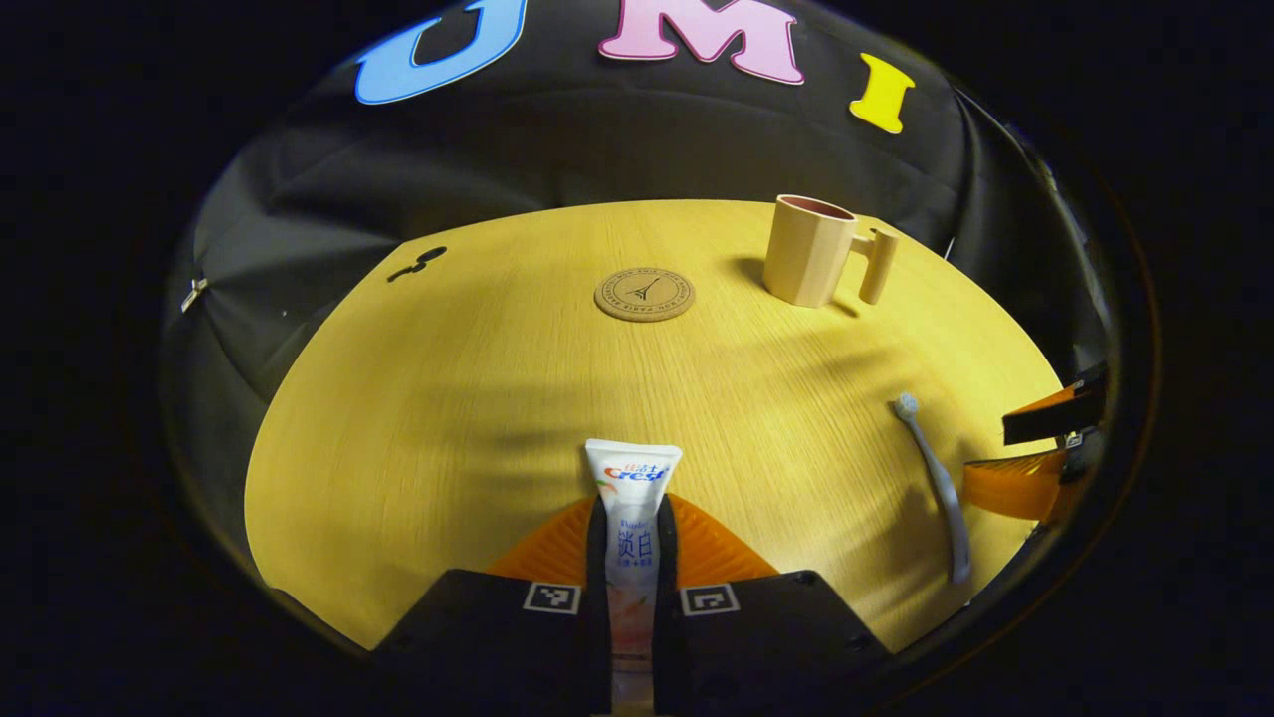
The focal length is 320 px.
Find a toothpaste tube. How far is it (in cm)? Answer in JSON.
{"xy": [634, 466], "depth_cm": 13.9}
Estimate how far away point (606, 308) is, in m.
0.258
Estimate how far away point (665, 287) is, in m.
0.279
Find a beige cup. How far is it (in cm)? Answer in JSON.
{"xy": [816, 237], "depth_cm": 20.2}
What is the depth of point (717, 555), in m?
0.086
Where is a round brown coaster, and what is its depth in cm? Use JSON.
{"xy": [643, 295], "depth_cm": 27.0}
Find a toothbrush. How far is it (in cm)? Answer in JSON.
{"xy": [904, 406], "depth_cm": 16.2}
